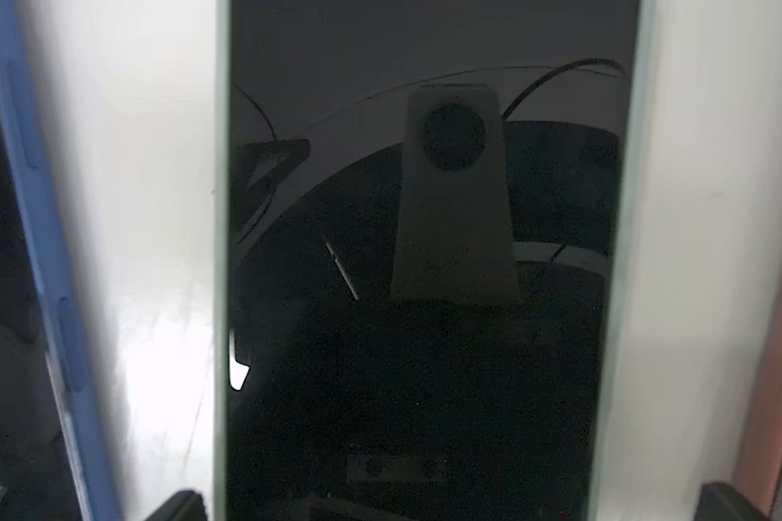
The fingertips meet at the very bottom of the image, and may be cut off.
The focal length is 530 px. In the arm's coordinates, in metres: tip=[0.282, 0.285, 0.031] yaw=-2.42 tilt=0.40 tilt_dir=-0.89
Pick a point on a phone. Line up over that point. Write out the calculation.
Phone: at (435, 6)
Where the gripper would land: (448, 483)
Error right in the picture ≈ -0.003 m
Error up in the picture ≈ 0.086 m
Picture right, in the arm's axes = (cos(yaw), sin(yaw)) = (cos(-2.42), sin(-2.42)) = (-0.751, -0.661)
Picture up, in the arm's axes = (-sin(yaw), cos(yaw)) = (0.661, -0.751)
Move = error right × picture right + error up × picture up = -0.003 × (-0.751, -0.661) + 0.086 × (0.661, -0.751) = (0.059, -0.063) m
New position = tip + move = (0.282, 0.285) + (0.059, -0.063) = (0.341, 0.222) m
Distance to move = √(0.059² + (-0.063)²) = 0.086 m
Lined up already (within 0.02 m)? 0.086 ≥ 0.02, so no
